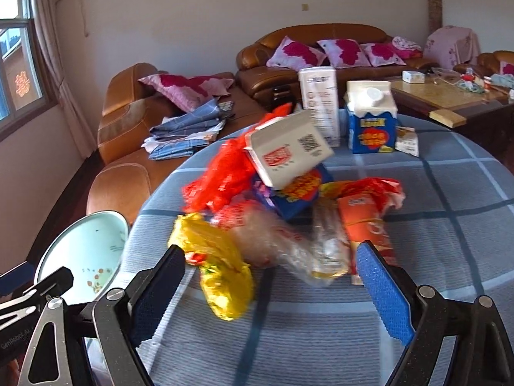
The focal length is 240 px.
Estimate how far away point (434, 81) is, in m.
1.26
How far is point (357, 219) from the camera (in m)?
0.21
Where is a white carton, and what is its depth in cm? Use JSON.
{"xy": [289, 155], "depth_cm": 21.8}
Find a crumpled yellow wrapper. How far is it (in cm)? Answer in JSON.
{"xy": [217, 267], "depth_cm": 18.5}
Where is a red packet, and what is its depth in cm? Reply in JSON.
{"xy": [367, 225], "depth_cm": 20.4}
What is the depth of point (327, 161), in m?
0.35
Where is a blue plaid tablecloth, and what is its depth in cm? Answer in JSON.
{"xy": [463, 236], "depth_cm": 18.9}
